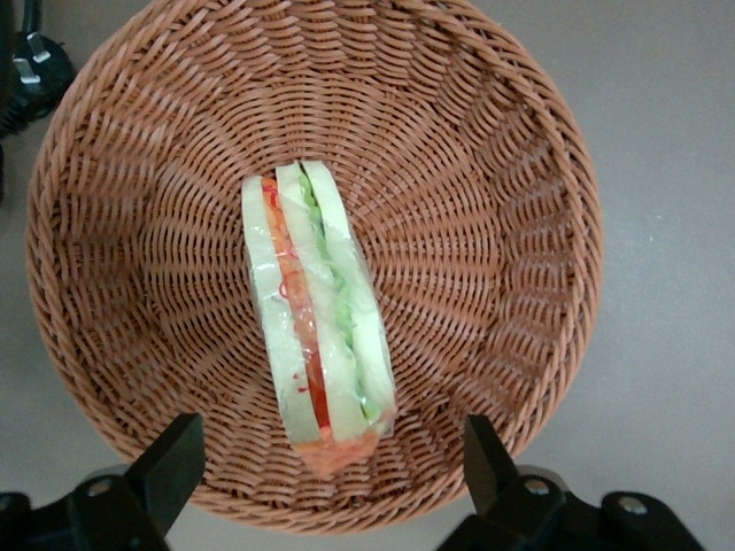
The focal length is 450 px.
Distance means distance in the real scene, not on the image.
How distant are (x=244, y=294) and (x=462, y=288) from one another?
131 millimetres

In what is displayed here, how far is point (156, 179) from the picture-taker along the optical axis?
0.264 meters

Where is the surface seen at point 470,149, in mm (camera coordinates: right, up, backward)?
(58, 76, -257)

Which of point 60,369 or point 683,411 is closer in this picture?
point 60,369

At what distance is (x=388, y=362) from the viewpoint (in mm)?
186

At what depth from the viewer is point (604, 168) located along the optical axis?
270mm

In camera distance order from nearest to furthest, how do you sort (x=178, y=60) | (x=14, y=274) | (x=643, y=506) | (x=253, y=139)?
(x=643, y=506), (x=178, y=60), (x=253, y=139), (x=14, y=274)

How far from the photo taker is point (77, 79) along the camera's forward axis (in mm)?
216

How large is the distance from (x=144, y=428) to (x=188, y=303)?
0.074 metres

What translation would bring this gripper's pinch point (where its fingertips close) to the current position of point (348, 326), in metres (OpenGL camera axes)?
(0.003, 0.034, -0.019)

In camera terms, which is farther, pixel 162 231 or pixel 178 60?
pixel 162 231

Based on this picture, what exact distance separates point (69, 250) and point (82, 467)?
6.24 inches

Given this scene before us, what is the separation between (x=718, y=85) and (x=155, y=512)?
1.148 feet

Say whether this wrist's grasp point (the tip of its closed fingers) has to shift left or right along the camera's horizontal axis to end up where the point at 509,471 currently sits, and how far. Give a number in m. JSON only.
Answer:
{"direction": "right", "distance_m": 0.048}

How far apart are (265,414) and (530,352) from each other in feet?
0.531

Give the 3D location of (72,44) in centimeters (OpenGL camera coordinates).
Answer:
(-17.8, 14.2, -26.5)

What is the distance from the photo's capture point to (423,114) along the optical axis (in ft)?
0.833

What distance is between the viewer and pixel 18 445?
297 mm

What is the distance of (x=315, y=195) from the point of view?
22.5cm

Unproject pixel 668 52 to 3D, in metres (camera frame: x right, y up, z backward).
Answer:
(0.176, 0.136, -0.262)

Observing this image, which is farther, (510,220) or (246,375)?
(246,375)

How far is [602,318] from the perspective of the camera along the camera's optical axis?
0.282 metres

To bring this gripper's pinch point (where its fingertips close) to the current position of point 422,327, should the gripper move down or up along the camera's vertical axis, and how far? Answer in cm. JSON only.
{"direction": "up", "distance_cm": 2.5}

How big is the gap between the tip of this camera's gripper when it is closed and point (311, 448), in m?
0.013

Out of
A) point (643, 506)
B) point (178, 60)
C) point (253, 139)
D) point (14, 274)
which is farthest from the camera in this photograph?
point (14, 274)

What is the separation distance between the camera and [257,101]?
25.5 centimetres

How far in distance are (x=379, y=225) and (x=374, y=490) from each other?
0.152 meters
